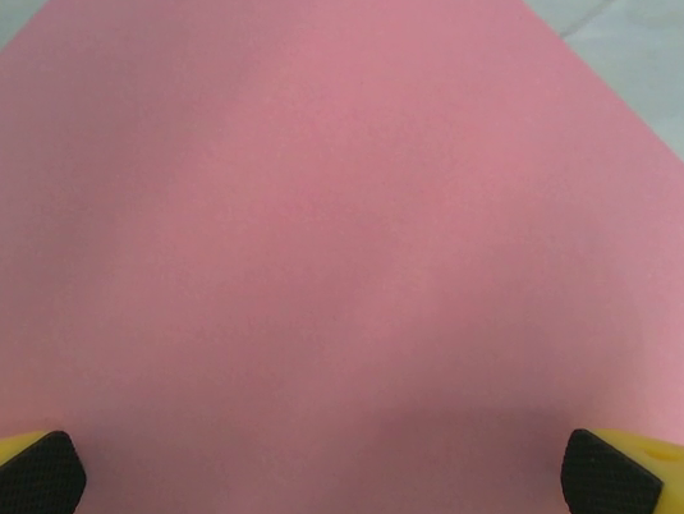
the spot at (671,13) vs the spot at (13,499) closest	spot at (13,499)
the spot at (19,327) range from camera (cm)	8.8
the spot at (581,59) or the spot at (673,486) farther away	spot at (581,59)
